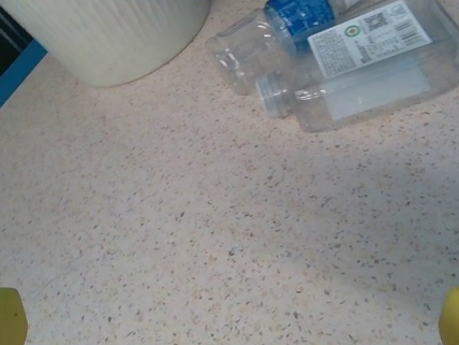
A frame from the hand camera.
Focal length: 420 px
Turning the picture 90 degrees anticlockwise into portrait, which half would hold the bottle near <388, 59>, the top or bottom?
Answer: top
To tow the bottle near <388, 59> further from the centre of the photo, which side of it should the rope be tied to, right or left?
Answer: right
